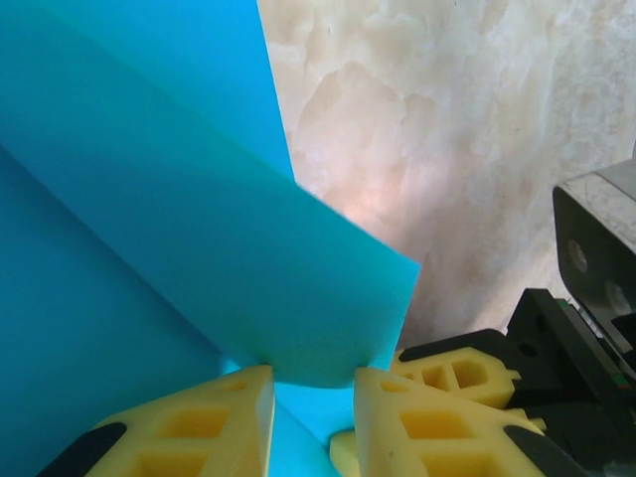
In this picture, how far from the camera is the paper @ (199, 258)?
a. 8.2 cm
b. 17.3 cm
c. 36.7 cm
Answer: a.
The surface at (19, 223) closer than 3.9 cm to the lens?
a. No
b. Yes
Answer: a.
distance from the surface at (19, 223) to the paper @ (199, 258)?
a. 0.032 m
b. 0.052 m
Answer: a.
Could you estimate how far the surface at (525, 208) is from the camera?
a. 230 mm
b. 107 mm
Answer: a.
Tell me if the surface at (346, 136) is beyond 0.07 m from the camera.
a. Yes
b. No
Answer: a.
